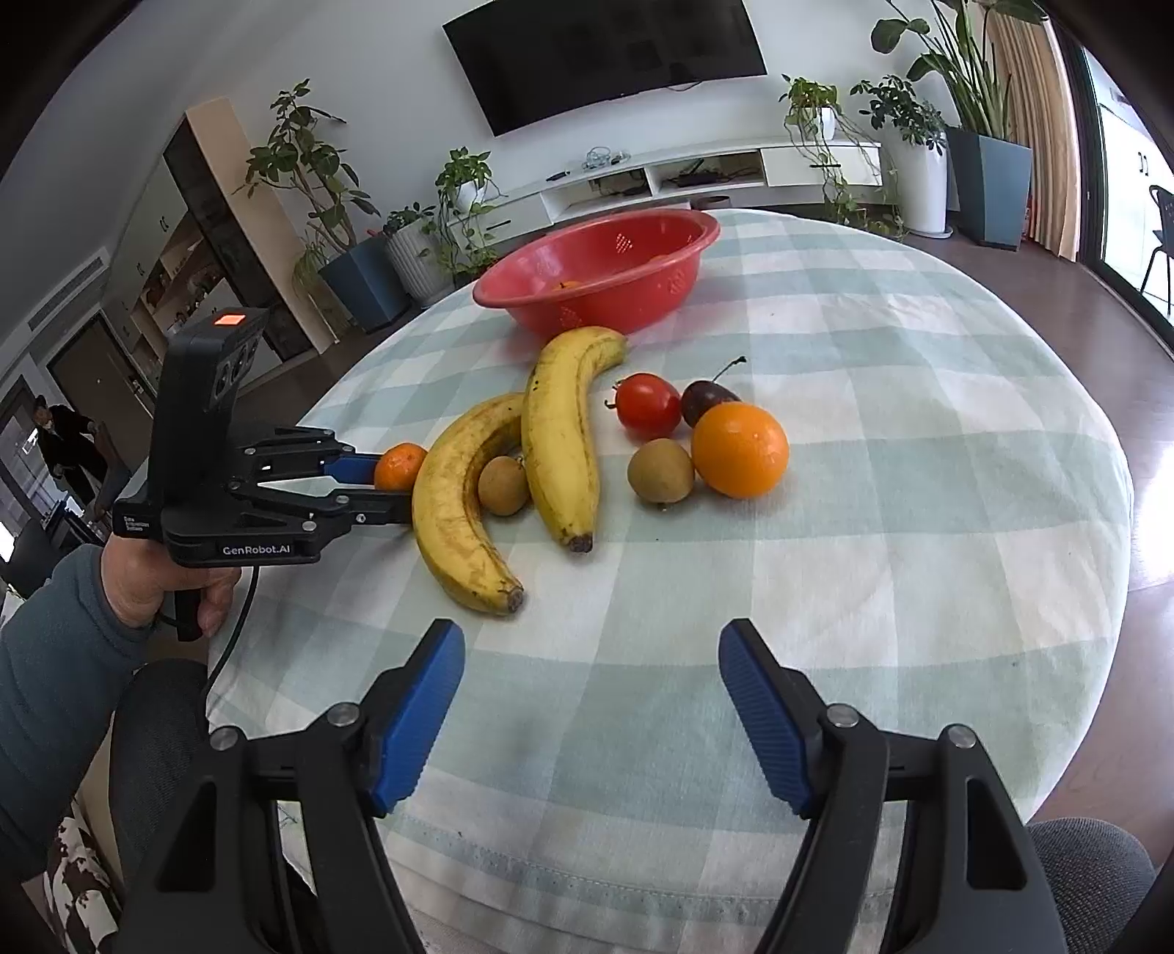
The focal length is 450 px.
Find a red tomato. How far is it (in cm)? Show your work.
Location: (646, 398)
Opposite edges: (615, 406), (680, 406)
Apparent span = 680 - 615 = 65 px
Physical span: about 3.1 cm
Depth = focal length * physical span / apparent span = 450 * 3.1 / 65 = 21.5 cm
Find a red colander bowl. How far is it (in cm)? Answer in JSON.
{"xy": [637, 276], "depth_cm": 23.3}
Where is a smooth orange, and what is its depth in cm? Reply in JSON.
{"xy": [739, 445], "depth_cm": 15.9}
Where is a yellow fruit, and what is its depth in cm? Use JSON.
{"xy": [556, 428], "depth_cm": 19.0}
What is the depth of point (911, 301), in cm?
23.1
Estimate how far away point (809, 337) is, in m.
0.233
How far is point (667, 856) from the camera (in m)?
0.097
